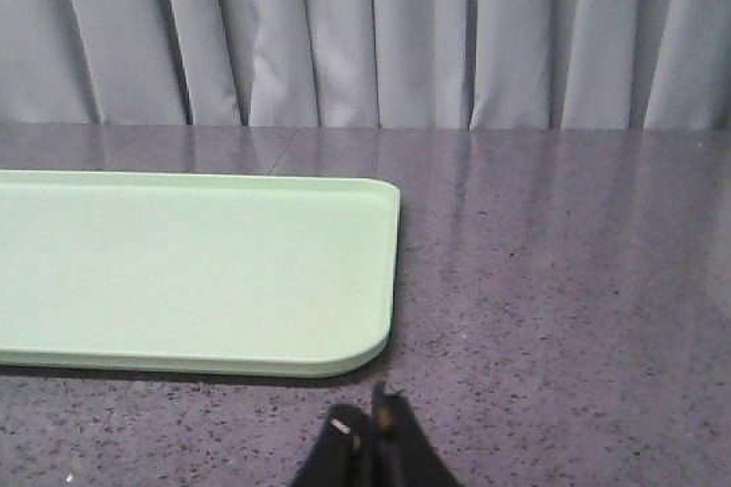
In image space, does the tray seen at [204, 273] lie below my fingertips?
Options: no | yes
no
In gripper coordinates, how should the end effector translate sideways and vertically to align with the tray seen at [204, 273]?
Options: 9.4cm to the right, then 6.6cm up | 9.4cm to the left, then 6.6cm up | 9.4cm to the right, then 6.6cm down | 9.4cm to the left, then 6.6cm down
9.4cm to the left, then 6.6cm down
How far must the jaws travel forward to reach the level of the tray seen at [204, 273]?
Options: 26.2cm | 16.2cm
26.2cm
